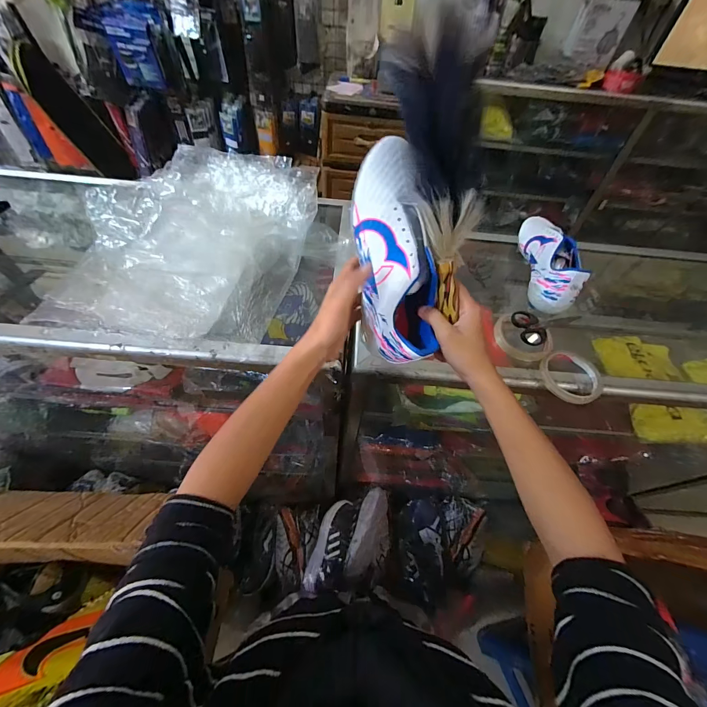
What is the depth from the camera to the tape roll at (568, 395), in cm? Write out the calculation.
Opposite edges: (539, 377), (602, 377)
Physical size across the line of sight ≈ 9.7 cm
Size in pixels = 602 - 539 = 63 px
Focal length ≈ 330 px
Depth = focal length · physical size / size in pixels = 330 · 9.7 / 63 = 50.8 cm
